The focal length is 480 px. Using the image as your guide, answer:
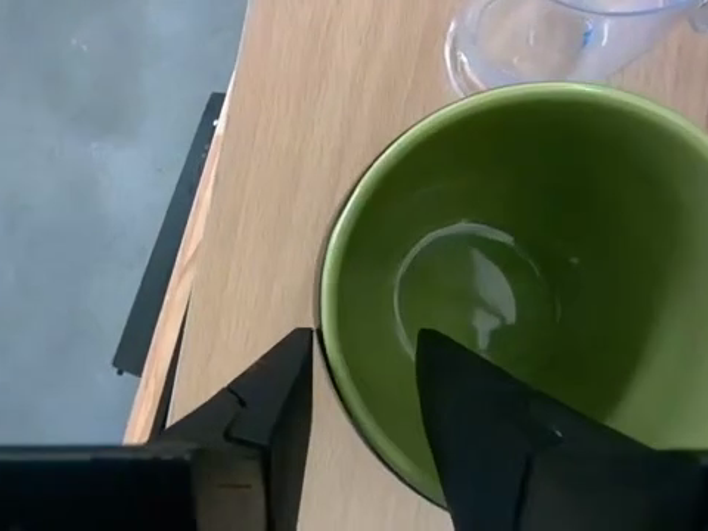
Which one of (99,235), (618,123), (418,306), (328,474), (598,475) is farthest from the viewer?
(99,235)

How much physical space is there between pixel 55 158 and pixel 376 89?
1.231 metres

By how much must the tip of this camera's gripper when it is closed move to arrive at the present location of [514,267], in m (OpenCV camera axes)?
(0.048, -0.019, 0.051)

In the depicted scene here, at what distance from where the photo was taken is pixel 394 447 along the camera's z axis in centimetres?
9.1

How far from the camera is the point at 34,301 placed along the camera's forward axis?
115.0 cm

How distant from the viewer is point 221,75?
114.9cm

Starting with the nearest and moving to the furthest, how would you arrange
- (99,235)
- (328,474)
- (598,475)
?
(598,475) < (328,474) < (99,235)

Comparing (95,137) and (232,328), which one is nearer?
(232,328)

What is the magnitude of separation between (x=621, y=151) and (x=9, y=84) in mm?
1475

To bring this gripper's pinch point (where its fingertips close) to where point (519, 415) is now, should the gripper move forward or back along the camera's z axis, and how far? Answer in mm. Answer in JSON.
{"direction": "back", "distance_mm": 42}

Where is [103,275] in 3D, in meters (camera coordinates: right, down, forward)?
(-0.619, 0.024, 1.146)

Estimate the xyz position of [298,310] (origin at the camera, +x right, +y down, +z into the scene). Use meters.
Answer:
(-0.024, 0.019, 0.202)

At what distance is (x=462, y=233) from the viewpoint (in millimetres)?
161

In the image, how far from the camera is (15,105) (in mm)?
1161

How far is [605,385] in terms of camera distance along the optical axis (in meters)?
0.137

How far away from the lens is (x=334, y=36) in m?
0.208

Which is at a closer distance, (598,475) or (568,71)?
(598,475)

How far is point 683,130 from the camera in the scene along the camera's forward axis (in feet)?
0.319

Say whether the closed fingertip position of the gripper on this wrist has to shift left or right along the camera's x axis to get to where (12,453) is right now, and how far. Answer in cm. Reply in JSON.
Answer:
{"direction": "left", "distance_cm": 2.9}

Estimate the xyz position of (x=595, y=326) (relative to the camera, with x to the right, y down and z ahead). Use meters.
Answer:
(0.072, 0.018, 0.146)

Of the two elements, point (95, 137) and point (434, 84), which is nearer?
point (434, 84)

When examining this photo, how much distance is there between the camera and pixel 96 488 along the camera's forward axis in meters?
0.034

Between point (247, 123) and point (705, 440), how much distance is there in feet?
0.611

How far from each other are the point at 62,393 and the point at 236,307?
118.8cm

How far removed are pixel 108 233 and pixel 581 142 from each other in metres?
1.229

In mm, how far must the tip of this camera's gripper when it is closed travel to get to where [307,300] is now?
95

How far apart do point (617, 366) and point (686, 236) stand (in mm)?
42
